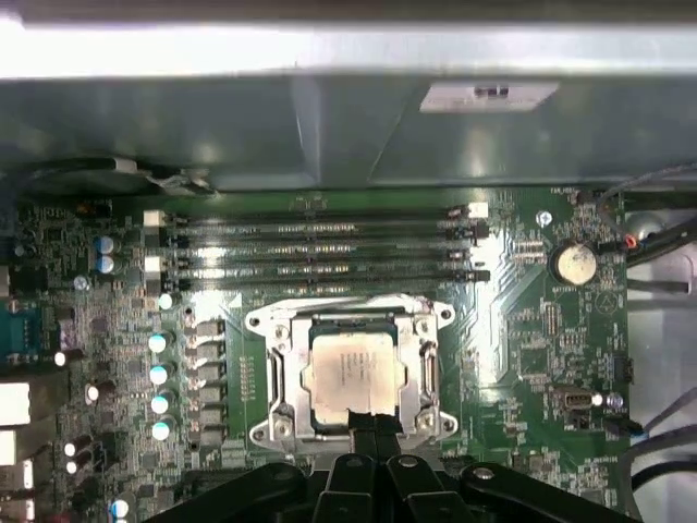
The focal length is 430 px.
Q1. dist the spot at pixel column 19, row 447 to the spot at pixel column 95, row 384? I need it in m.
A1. 0.036 metres

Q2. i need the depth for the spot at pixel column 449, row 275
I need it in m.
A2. 0.215 metres

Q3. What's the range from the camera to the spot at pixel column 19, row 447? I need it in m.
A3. 0.182 metres

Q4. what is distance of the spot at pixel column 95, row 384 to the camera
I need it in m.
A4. 0.202 metres

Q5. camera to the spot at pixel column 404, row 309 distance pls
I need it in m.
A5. 0.213 metres

